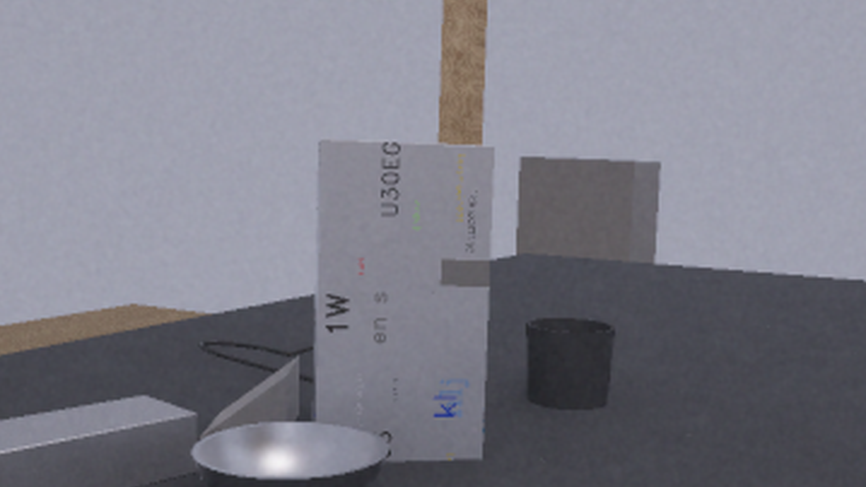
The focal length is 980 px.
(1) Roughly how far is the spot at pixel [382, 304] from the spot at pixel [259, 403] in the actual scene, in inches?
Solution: 4.4 inches
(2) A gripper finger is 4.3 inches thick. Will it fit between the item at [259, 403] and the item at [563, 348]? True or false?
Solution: True
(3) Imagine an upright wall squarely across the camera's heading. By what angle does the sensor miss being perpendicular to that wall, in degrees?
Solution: 85 degrees
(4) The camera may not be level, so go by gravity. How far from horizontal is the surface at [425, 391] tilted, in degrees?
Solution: 90 degrees
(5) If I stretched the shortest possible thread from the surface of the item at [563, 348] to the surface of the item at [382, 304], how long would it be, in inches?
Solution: 3.7 inches
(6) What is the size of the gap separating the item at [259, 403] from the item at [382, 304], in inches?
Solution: 0.6 inches
